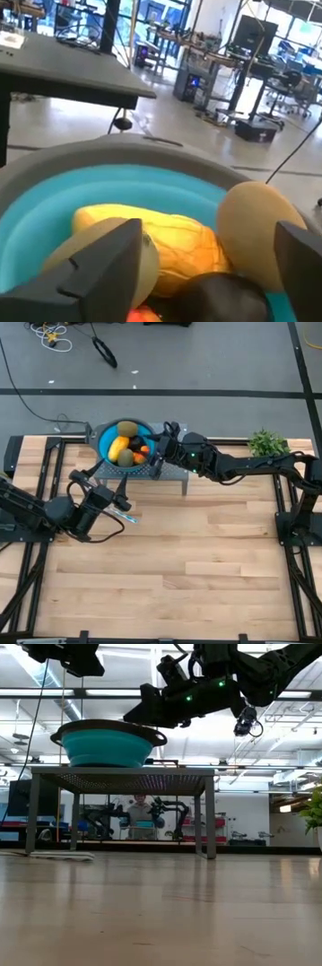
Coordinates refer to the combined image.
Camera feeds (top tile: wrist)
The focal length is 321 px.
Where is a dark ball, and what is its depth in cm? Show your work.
Location: (216, 299)
Edge pixels: (156, 312), (271, 312)
Size in pixels = 271 − 156 = 115 px
True size ≈ 6.3 cm
Distance = focal length × true size ÷ size in pixels = 321 × 6.3 ÷ 115 = 17.6 cm
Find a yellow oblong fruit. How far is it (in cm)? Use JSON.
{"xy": [166, 239], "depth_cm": 20.0}
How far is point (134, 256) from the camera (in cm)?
9.5
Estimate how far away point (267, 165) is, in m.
3.66
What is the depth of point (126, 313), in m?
0.09
